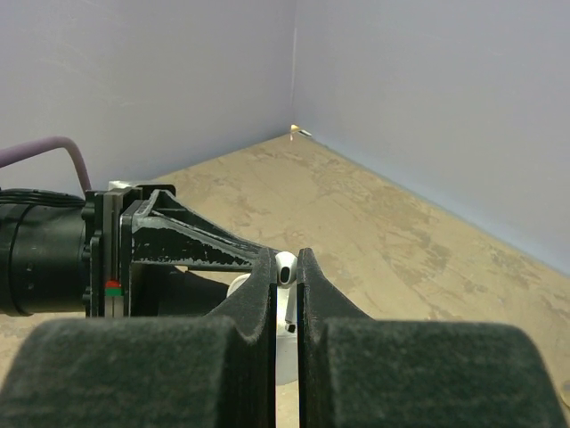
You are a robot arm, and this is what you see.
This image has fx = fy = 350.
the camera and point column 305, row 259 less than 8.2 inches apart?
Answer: yep
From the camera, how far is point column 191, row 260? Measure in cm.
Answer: 15.8 centimeters
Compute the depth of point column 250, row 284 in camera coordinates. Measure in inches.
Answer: 4.0 inches
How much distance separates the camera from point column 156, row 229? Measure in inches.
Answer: 6.0 inches
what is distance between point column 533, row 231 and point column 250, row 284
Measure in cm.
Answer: 54.1 centimeters
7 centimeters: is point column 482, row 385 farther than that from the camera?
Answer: nope
